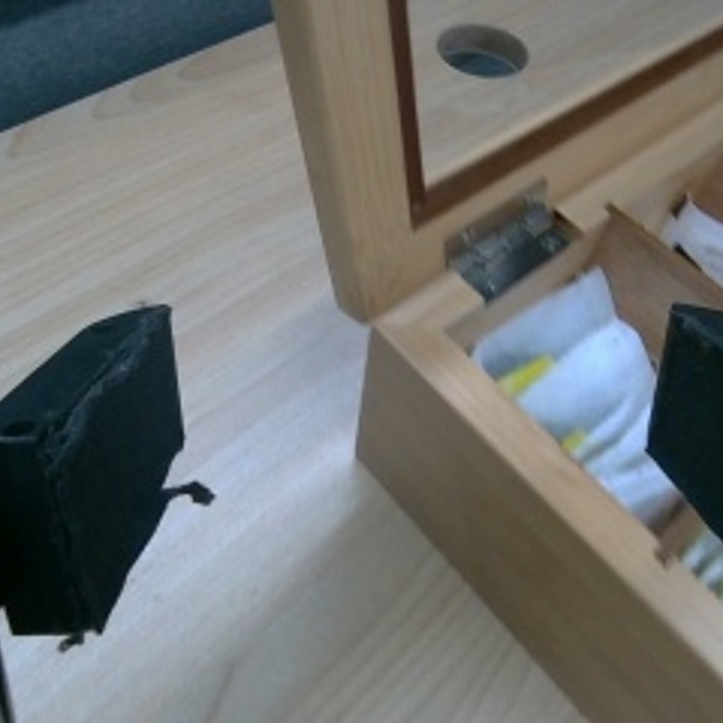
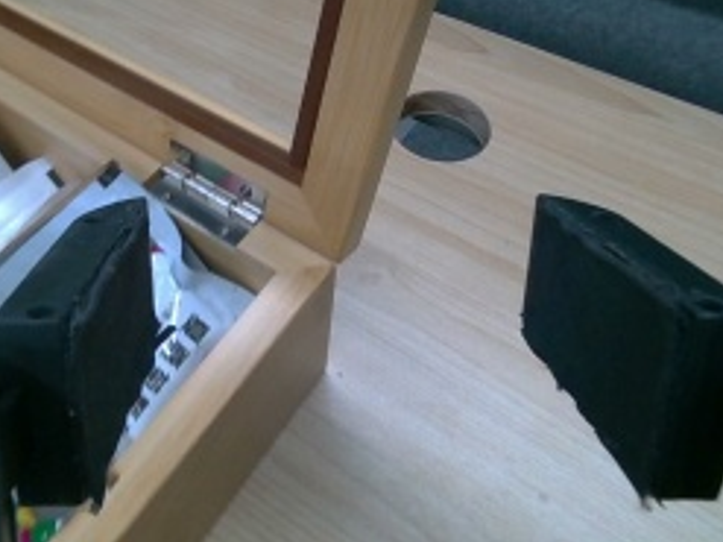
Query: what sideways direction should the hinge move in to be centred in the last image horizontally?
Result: right
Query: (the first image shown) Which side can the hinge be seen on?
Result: right
